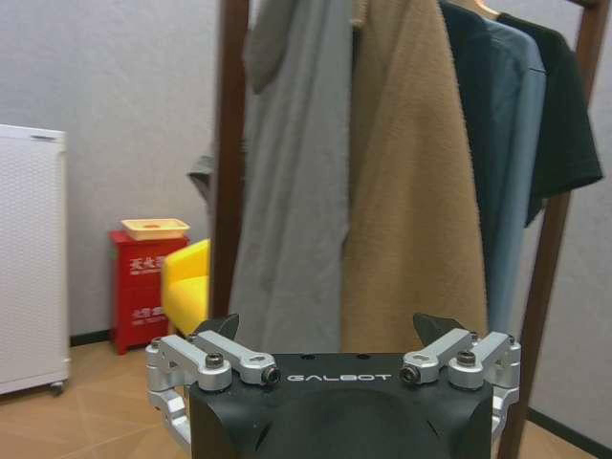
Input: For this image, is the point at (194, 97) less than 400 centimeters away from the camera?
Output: Yes.
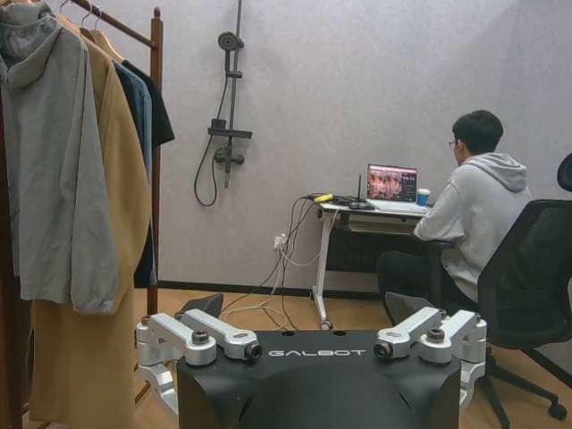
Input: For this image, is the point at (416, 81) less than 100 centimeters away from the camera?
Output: No.
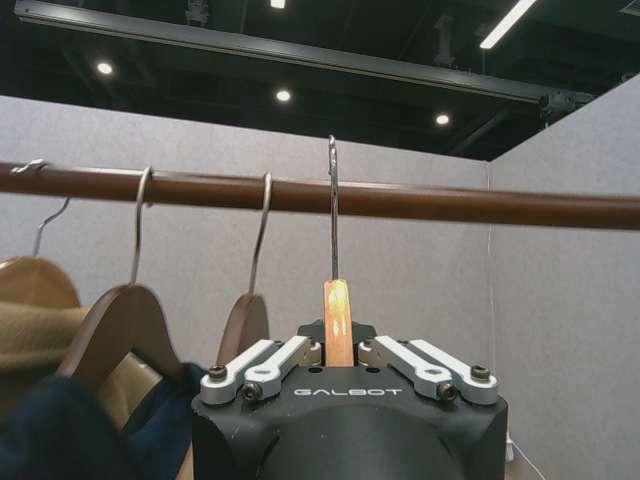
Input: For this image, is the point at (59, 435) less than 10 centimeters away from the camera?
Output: No.
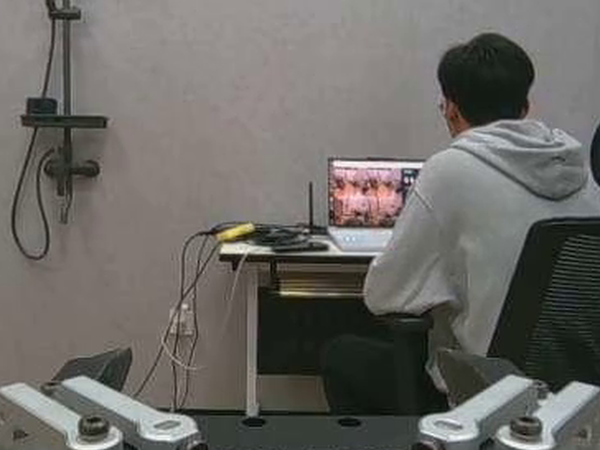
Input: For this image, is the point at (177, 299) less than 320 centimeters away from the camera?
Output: Yes.
